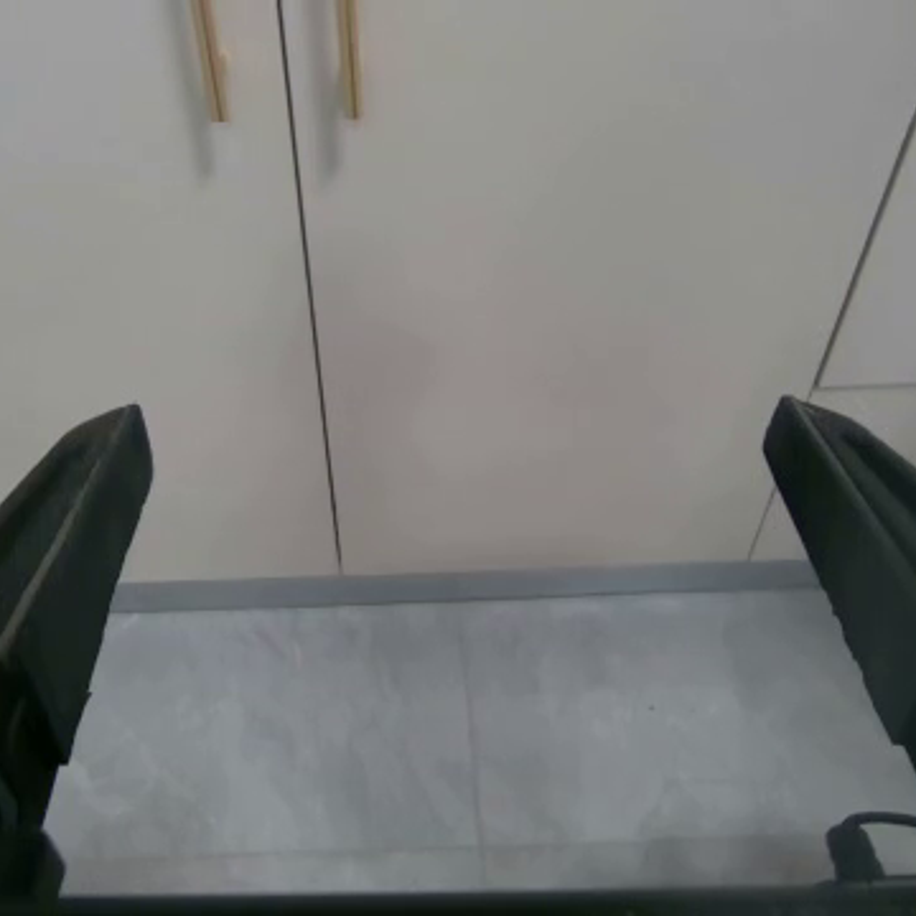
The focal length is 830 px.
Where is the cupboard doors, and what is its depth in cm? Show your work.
Position in the image: (558, 255)
Edge pixels: (314, 286), (846, 286)
Size in the image = 846 − 314 = 532 px
True size ≈ 41.5 cm
Distance from the camera = focal length × true size ÷ size in the image = 830 × 41.5 ÷ 532 = 64.7 cm
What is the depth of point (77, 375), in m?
0.665
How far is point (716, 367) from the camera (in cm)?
69.6
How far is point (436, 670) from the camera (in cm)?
90.3
